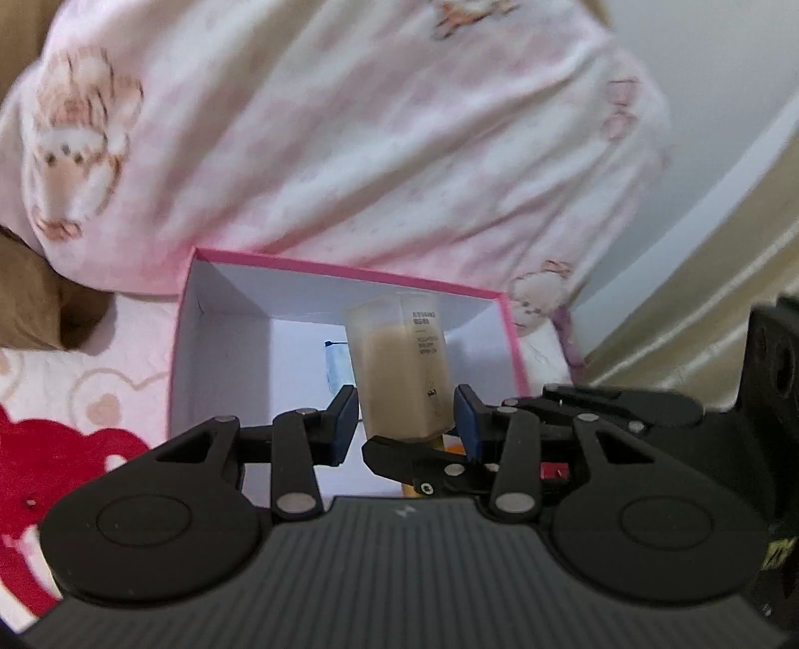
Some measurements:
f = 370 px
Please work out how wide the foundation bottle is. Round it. 4 cm.
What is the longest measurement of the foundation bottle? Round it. 6 cm.
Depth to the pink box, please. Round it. 34 cm.
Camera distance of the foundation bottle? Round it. 15 cm.
